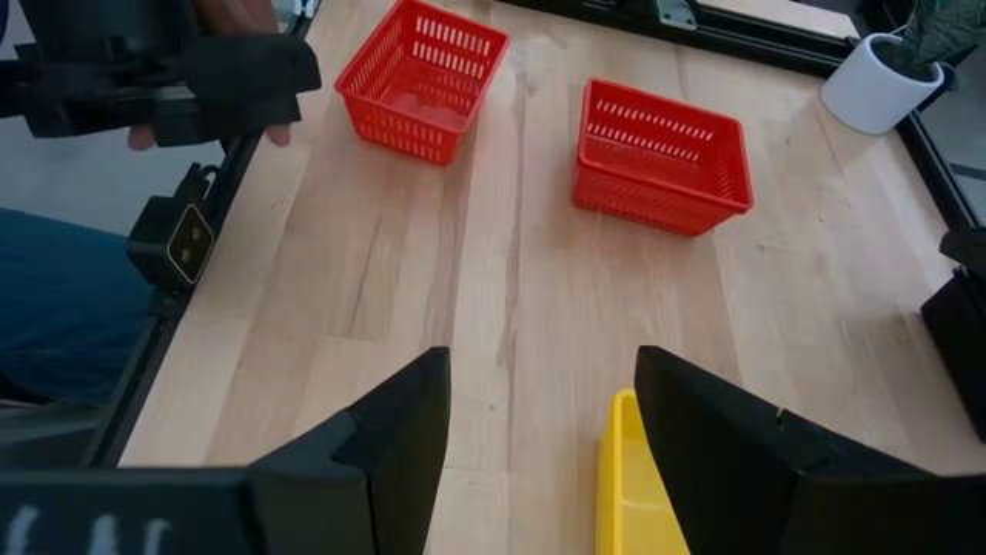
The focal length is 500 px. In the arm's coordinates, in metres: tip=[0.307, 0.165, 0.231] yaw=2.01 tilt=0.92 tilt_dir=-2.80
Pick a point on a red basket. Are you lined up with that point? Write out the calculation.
Red basket: pixel (689, 148)
Going straight down, the gripper lands at: (462, 512)
Offset right in the picture ≈ 0.210 m
Offset up in the picture ≈ 0.329 m
Picture right, in the arm's axes = (cos(yaw), sin(yaw)) = (cos(2.01), sin(2.01)) = (-0.425, 0.905)
Picture up, in the arm's axes = (-sin(yaw), cos(yaw)) = (-0.905, -0.425)
Move = offset right * picture right + offset up * picture up = 0.210 * (-0.425, 0.905) + 0.329 * (-0.905, -0.425) = (-0.387, 0.050) m
New position = tip + move = (0.307, 0.165) + (-0.387, 0.050) = (-0.080, 0.215) m
Distance to move = sqrt((-0.387)^2 + 0.050^2) = 0.390 m
Lined up (within 0.02 m)? 0.390 >= 0.02, so no
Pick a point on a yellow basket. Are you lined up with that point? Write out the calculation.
Yellow basket: pixel (638, 529)
Going straight down, the gripper lands at: (462, 512)
Offset right in the picture ≈ 0.112 m
Offset up in the picture ≈ -0.008 m
Picture right, in the arm's axes = (cos(yaw), sin(yaw)) = (cos(2.01), sin(2.01)) = (-0.425, 0.905)
Picture up, in the arm's axes = (-sin(yaw), cos(yaw)) = (-0.905, -0.425)
Move = offset right * picture right + offset up * picture up = 0.112 * (-0.425, 0.905) + (-0.008) * (-0.905, -0.425) = (-0.040, 0.105) m
New position = tip + move = (0.307, 0.165) + (-0.040, 0.105) = (0.267, 0.270) m
Distance to move = sqrt((-0.040)^2 + 0.105^2) = 0.112 m
Lined up (within 0.02 m)? 0.112 >= 0.02, so no
